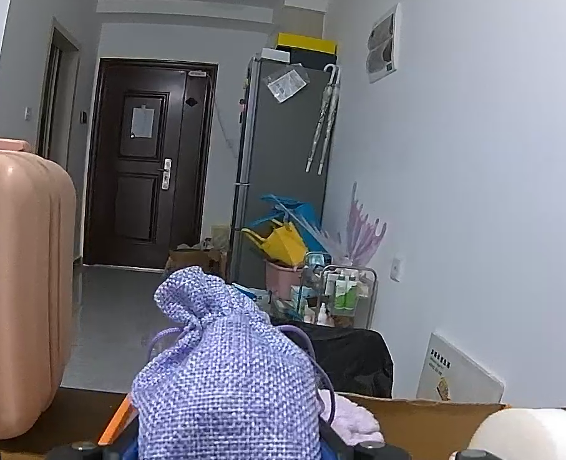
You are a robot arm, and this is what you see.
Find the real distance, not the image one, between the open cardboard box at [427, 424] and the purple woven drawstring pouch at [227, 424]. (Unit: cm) approx 30.9 cm
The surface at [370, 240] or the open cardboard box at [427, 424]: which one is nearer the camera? I'd say the open cardboard box at [427, 424].
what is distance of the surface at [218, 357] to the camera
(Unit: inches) I'd say 5.3 in.
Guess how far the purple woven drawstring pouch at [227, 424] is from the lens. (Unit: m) Looks like 0.115 m.
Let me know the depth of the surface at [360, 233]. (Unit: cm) The camera is 224.4 cm from the surface at [360, 233].
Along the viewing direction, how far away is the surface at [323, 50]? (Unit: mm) I'd say 2981 mm.
